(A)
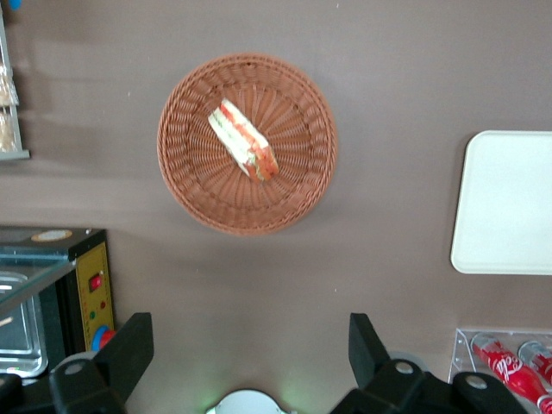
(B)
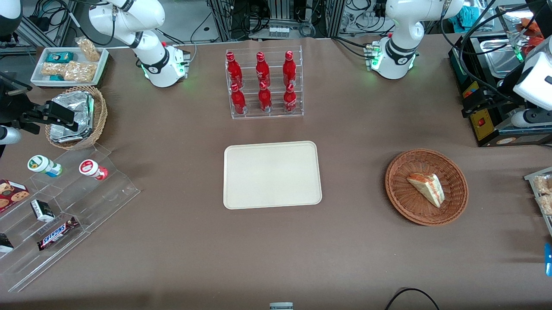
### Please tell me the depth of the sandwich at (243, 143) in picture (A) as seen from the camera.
The depth is 48.4 centimetres.

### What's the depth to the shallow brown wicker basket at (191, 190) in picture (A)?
The camera is 58.4 centimetres from the shallow brown wicker basket at (191, 190) in picture (A).

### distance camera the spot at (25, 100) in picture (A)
About 58.8 centimetres from the camera.

